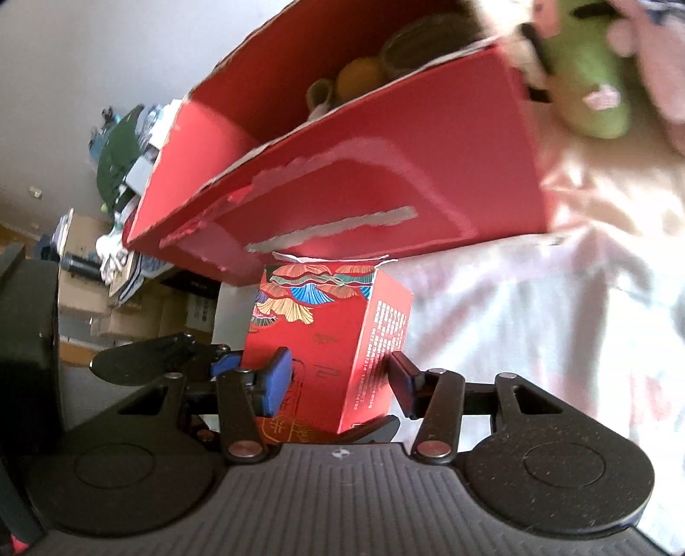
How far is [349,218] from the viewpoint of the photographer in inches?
6.40

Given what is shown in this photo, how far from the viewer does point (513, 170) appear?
0.114 meters

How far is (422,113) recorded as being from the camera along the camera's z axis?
0.304 feet

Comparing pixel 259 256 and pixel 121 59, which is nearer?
pixel 259 256

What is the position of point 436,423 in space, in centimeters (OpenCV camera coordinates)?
(2.1, 3.3, 6.5)

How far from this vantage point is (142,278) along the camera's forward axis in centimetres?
59.1

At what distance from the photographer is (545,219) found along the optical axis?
14.1 cm

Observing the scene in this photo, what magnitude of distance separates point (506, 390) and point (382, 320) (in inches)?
2.60

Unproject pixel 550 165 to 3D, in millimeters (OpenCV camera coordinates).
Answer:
(128, -69, 160)

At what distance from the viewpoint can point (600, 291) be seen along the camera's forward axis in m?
0.127

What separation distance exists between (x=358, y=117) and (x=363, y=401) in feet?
0.354

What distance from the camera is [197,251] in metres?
0.220

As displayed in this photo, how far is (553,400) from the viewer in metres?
0.066

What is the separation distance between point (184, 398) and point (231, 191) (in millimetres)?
100

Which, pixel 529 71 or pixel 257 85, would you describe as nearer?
pixel 529 71

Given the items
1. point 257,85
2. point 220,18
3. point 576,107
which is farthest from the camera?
point 220,18

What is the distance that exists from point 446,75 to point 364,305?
0.287ft

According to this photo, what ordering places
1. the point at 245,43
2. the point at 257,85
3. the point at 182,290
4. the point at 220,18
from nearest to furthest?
the point at 245,43 → the point at 257,85 → the point at 220,18 → the point at 182,290

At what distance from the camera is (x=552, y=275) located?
0.486 feet

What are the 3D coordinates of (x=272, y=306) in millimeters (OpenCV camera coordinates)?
(-32, 13, 145)

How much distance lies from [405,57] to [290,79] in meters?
0.113

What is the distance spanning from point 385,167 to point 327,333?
0.070 metres

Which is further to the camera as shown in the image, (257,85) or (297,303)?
(257,85)
